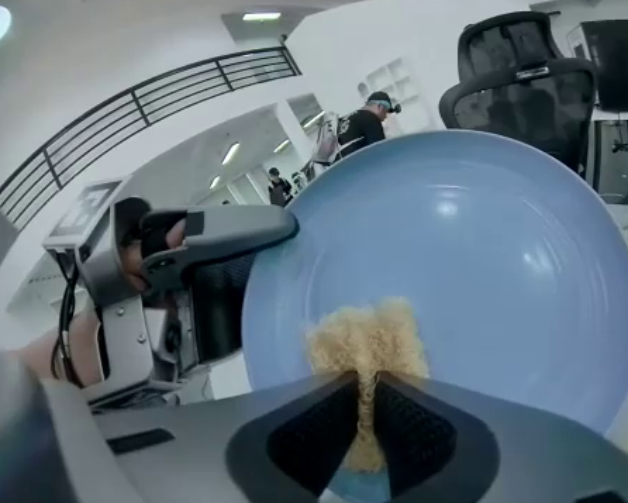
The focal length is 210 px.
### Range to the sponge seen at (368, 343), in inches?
4.1 in

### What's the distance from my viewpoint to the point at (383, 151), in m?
0.152 m

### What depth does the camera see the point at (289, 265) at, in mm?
159 mm

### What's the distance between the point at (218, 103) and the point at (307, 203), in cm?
398.7 cm

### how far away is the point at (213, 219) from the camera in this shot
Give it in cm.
13.8 cm

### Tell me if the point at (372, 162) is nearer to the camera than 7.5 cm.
Nope

